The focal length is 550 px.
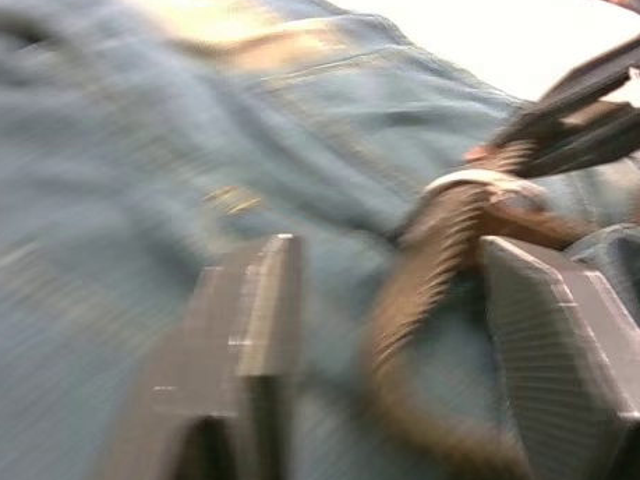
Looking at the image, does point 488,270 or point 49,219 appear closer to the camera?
point 488,270

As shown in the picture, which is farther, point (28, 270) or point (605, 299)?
point (28, 270)

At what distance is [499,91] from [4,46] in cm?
31.5

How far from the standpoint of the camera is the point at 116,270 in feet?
0.65

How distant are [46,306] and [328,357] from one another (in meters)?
0.09

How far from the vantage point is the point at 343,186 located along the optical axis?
0.26 metres

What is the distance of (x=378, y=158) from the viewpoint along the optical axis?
29.0 cm

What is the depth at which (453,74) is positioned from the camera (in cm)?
40.7

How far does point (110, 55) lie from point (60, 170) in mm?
87

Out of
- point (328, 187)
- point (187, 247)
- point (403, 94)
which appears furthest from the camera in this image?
point (403, 94)

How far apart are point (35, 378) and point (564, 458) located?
15.1cm

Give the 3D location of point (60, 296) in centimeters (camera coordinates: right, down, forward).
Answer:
(-8.6, 1.9, 18.7)

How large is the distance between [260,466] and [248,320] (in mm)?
17

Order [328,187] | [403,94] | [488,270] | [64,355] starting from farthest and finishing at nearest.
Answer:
[403,94], [328,187], [64,355], [488,270]

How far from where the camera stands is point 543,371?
0.07 metres

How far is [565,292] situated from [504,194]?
0.365 ft

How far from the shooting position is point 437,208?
191mm

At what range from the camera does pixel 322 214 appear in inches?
9.42

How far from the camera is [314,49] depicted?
0.38m

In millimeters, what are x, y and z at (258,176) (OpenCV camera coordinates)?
(-28, -29, 254)

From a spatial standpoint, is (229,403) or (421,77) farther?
(421,77)

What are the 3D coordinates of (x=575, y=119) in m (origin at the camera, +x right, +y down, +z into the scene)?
(0.091, -0.043, 0.192)

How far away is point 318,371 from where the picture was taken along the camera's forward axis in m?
0.18
